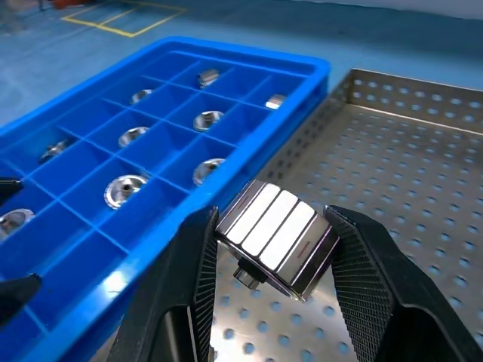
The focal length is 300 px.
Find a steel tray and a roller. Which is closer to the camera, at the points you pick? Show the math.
Steel tray: pixel (423, 189), depth ≈ 26.0 cm
Roller: pixel (275, 237), depth ≈ 8.5 cm
Compare the depths: 8.5 < 26.0
Closer: roller
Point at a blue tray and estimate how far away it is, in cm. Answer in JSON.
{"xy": [76, 250], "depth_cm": 20.7}
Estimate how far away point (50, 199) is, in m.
0.267
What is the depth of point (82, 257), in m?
0.213
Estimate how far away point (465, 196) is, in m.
0.249
